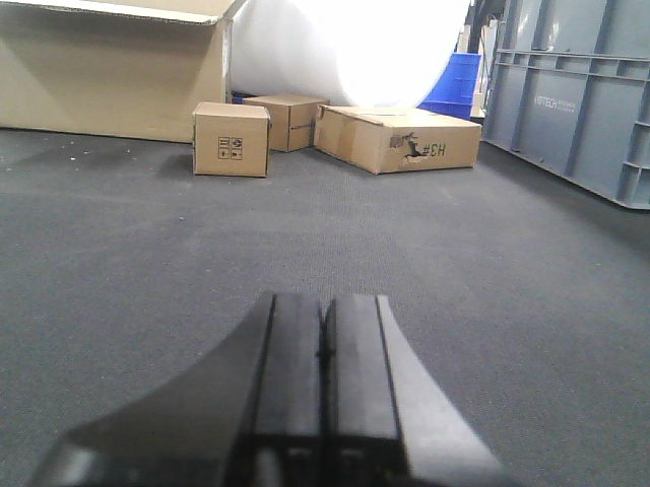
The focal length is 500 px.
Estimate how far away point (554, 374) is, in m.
0.36
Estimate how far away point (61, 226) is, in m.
0.55
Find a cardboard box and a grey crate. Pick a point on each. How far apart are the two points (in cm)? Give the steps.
Cardboard box: at (376, 139), depth ≈ 87.0 cm
Grey crate: at (572, 114), depth ≈ 90.7 cm
Offset in the image plane ≈ 35.9 cm
Depth offset = 90.7 − 87.0 = 3.7 cm
Distance = √(offset in the image plane² + depth offset²) = √(35.9² + 3.7²) = 36.1 cm
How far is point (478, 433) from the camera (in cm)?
28.3
